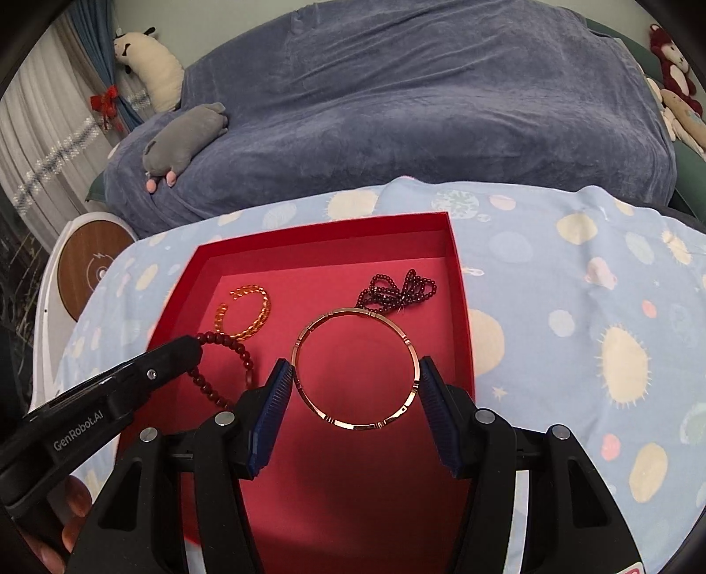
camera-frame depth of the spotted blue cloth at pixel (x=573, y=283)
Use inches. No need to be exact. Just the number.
7

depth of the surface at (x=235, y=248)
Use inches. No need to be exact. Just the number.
10

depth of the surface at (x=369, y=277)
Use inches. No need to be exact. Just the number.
9

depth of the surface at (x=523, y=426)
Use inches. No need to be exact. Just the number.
5

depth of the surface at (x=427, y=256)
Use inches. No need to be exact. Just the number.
9

